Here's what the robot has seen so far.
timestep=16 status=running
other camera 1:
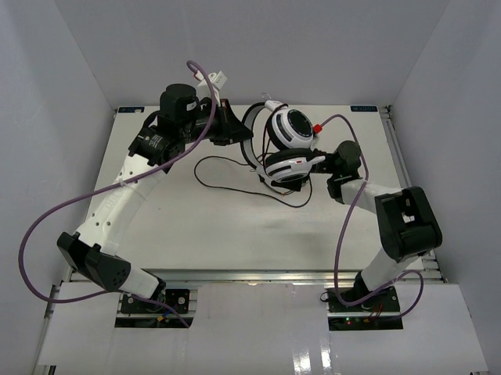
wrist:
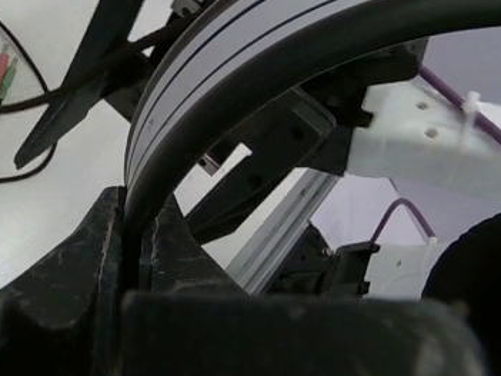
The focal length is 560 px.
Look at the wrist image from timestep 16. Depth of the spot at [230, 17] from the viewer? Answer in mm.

110

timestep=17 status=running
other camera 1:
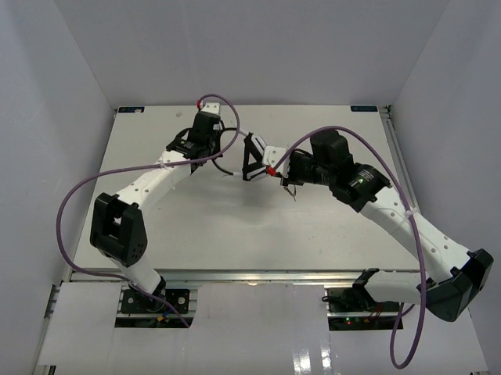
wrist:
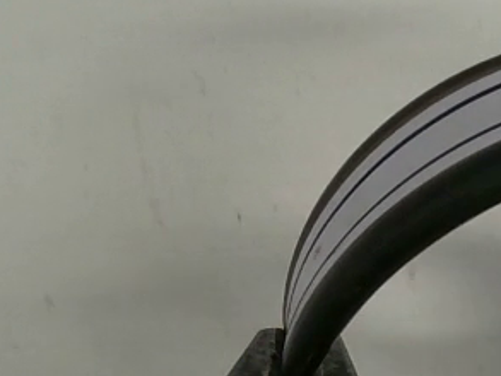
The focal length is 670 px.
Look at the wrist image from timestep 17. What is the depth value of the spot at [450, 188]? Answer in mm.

92

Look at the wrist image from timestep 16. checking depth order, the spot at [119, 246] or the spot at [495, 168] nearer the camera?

spot at [119, 246]

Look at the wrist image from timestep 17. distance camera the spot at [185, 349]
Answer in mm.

308

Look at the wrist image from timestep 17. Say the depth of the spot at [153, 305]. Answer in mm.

312

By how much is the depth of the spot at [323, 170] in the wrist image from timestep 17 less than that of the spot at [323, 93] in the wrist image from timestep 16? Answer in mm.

60

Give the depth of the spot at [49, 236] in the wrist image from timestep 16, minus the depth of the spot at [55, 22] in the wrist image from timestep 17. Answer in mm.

168

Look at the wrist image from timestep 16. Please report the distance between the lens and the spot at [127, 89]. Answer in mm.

329

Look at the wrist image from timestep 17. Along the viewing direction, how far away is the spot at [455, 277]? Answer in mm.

297

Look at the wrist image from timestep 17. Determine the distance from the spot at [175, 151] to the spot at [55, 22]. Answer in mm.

82

